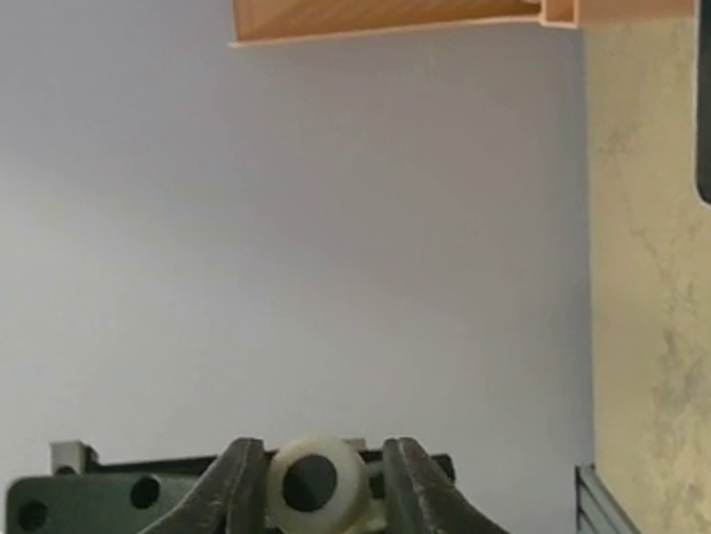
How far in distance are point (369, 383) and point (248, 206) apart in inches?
7.49

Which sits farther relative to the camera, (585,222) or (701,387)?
(585,222)

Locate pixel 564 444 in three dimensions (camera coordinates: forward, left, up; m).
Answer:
(0.795, -0.192, -0.163)

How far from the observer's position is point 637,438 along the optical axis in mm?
647

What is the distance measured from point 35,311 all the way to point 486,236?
405mm

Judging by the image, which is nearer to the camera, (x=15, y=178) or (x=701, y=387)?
(x=701, y=387)

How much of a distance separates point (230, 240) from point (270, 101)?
12.2 centimetres

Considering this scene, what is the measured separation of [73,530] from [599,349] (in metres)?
0.59

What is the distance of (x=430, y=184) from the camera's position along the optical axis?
757 millimetres

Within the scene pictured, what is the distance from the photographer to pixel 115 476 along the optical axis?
0.678 feet

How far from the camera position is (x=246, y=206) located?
76.1 centimetres

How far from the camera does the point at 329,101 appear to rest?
0.75 m

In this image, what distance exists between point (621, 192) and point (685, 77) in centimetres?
14.1

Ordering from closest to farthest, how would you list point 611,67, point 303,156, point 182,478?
1. point 182,478
2. point 611,67
3. point 303,156

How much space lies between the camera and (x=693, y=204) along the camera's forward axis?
20.39 inches

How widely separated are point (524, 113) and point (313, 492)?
640 millimetres

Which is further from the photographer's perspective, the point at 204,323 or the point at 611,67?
the point at 204,323

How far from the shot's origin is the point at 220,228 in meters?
0.76

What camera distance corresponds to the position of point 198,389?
0.79 metres

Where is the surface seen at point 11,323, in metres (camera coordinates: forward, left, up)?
(0.780, 0.311, -0.051)

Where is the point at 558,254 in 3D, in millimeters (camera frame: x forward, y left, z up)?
(765, -175, 9)

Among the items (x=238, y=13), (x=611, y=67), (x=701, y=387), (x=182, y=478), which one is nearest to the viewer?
(x=182, y=478)

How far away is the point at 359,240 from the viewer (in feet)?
2.51
